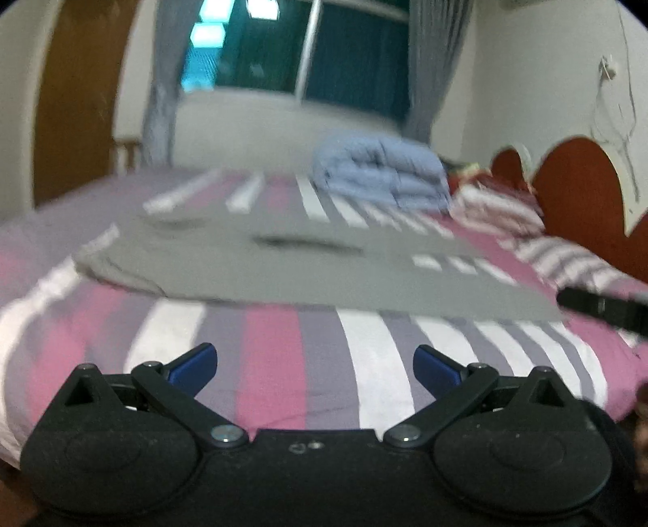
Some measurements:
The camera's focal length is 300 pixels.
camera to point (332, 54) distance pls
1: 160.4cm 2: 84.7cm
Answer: 1
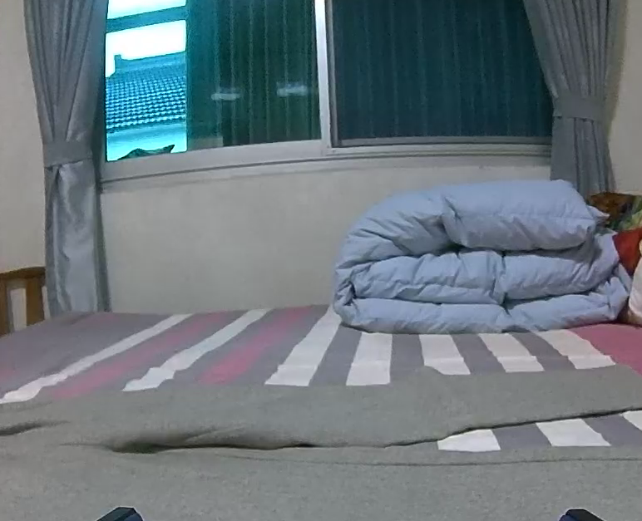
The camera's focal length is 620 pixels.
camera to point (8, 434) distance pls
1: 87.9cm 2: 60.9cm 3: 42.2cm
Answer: 2
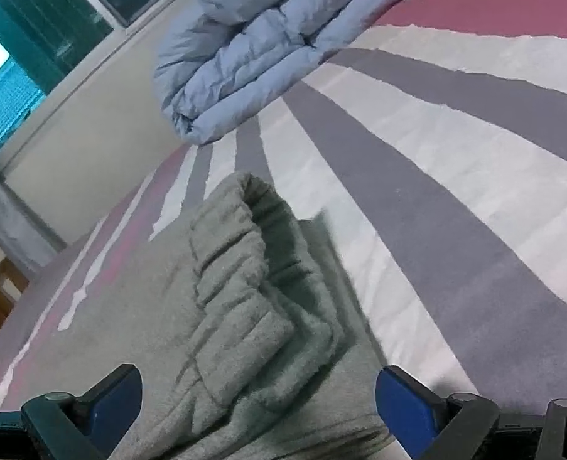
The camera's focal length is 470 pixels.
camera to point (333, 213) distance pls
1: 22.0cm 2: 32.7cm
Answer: 2
